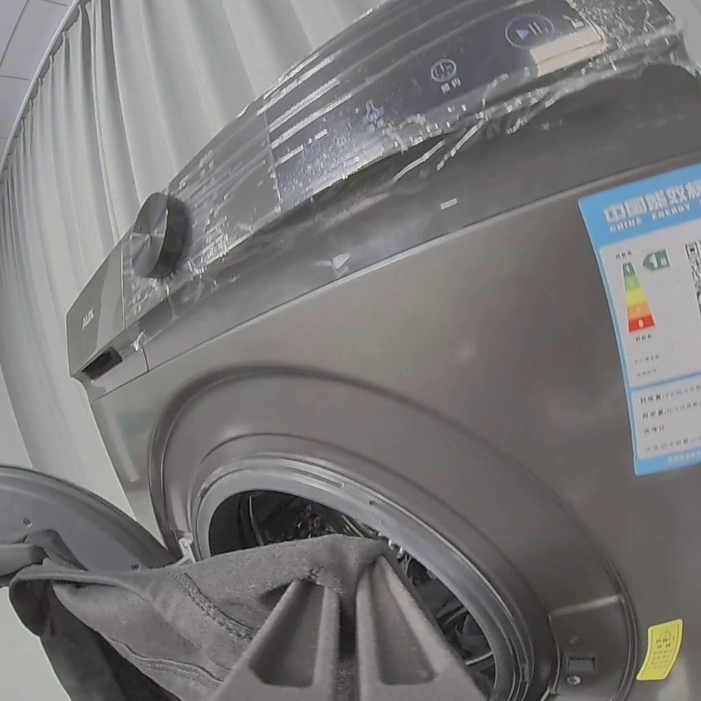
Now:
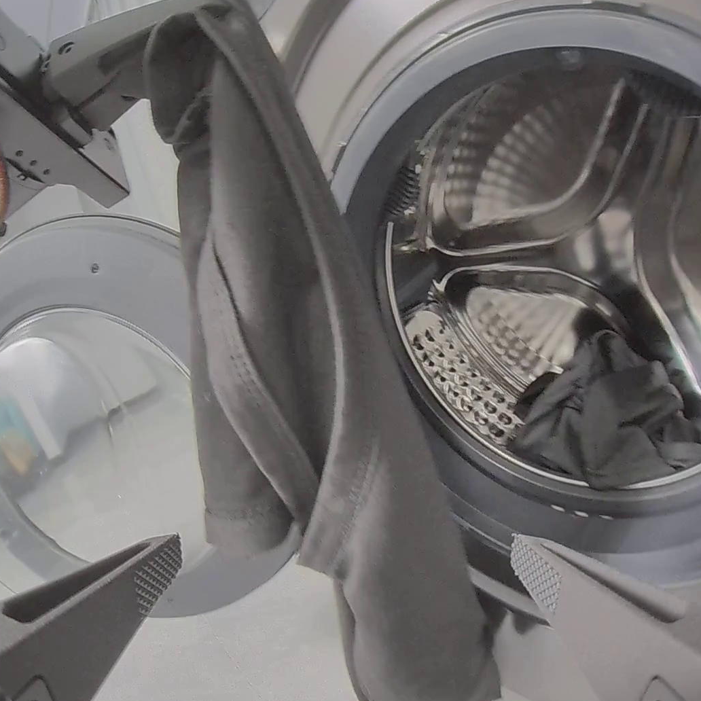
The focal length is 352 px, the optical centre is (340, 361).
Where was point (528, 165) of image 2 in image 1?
hidden
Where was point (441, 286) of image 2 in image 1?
hidden
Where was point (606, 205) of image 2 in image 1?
hidden
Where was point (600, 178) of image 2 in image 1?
hidden
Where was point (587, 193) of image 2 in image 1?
hidden
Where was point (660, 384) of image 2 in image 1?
hidden
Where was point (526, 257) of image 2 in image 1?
hidden
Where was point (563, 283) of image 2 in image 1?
hidden
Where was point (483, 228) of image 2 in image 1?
hidden
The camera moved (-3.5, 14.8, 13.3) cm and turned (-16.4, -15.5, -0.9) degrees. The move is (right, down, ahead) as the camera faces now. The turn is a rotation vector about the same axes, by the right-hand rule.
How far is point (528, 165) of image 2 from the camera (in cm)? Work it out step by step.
In image 1: hidden, so can't triangulate
Depth ~ 35.9 cm
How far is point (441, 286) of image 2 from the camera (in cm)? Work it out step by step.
In image 1: hidden, so can't triangulate
Depth ~ 53.1 cm
